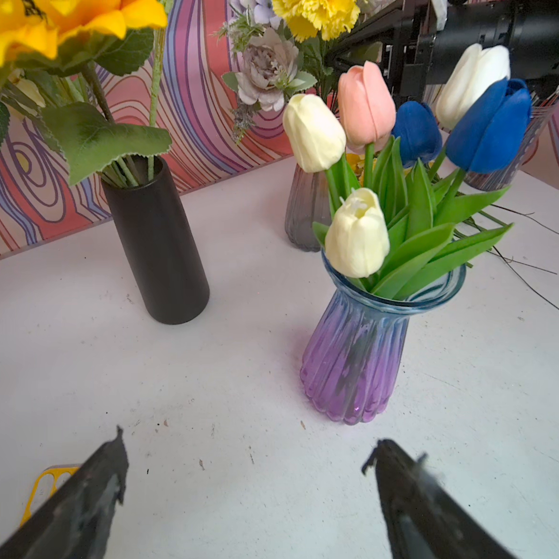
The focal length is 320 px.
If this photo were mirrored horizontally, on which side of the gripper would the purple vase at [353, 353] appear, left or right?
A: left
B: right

A

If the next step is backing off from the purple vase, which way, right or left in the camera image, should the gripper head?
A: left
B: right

A

